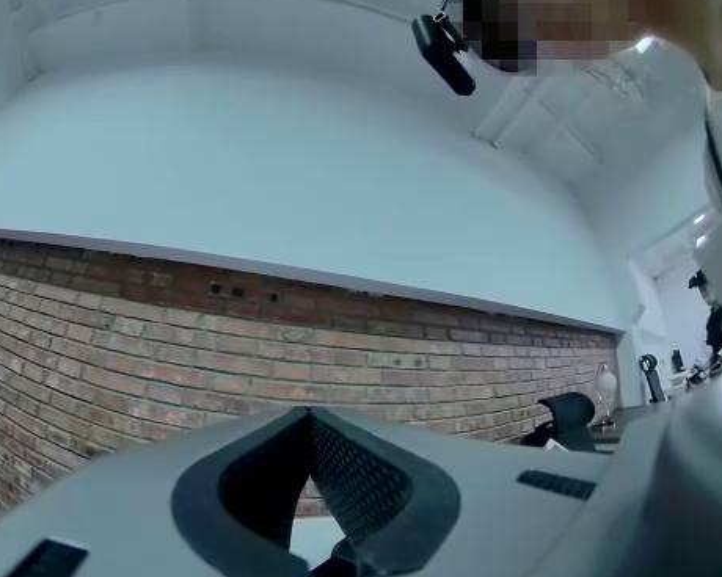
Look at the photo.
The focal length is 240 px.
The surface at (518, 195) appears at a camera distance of 1567 millimetres.
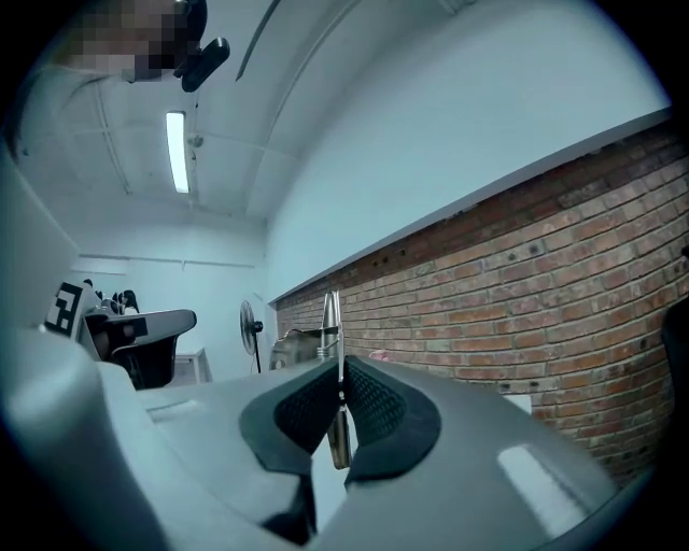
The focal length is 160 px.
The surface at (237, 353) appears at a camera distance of 2351 millimetres.
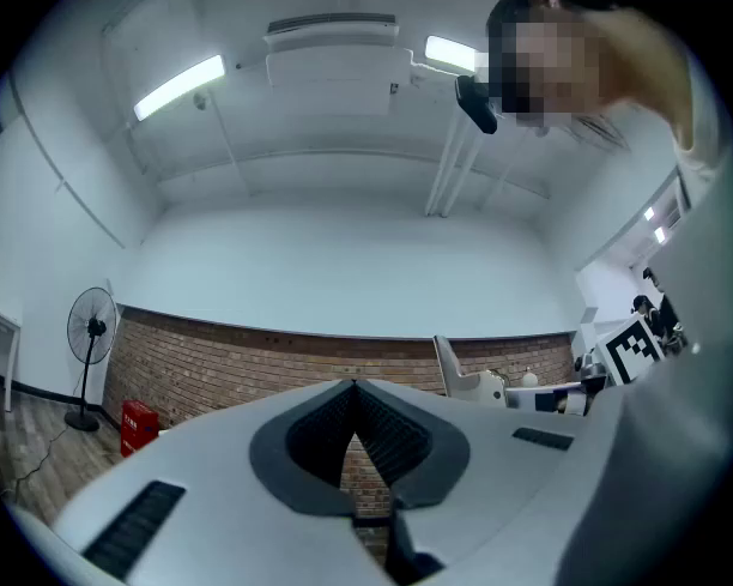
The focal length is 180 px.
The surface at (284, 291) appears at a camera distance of 1421 millimetres.
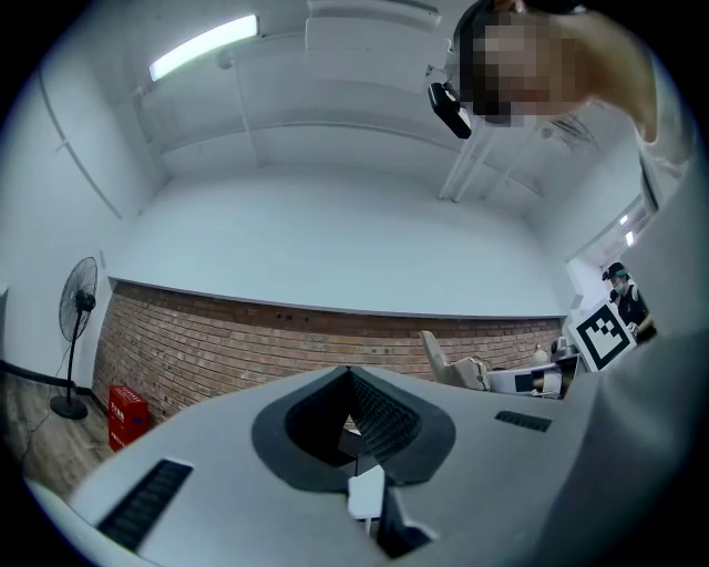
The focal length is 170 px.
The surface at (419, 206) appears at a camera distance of 1632 millimetres.
